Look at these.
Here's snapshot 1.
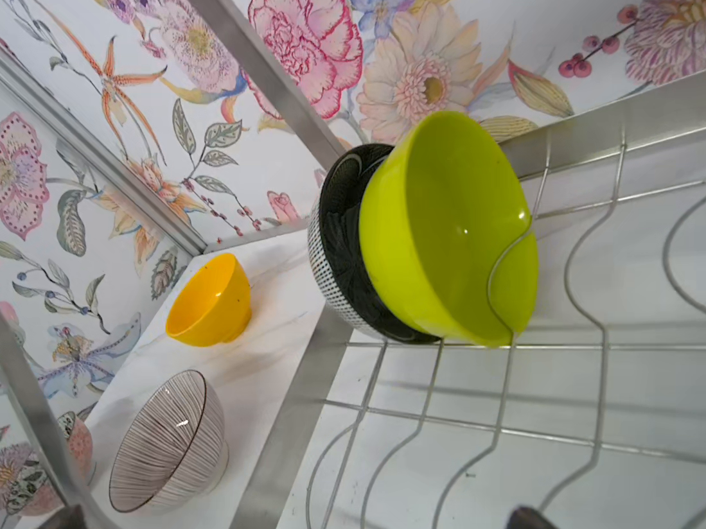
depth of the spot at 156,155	65.4 cm.
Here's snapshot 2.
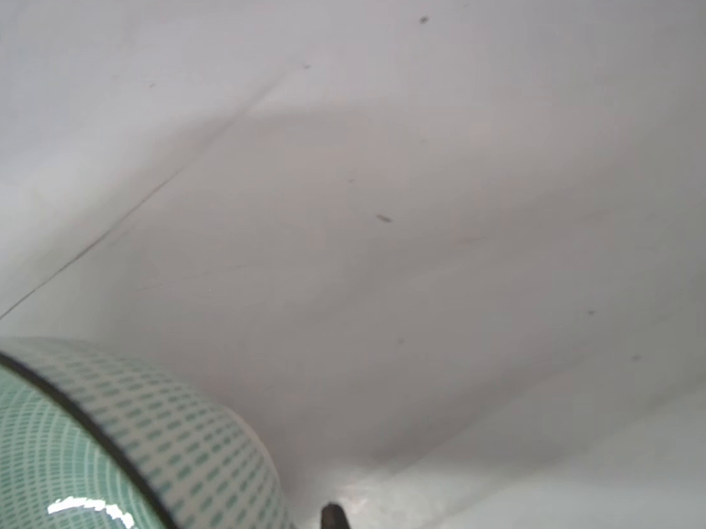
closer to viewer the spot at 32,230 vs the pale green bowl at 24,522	The pale green bowl at 24,522.
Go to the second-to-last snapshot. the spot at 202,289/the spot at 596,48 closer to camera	The spot at 596,48.
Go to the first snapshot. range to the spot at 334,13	39.0 cm.
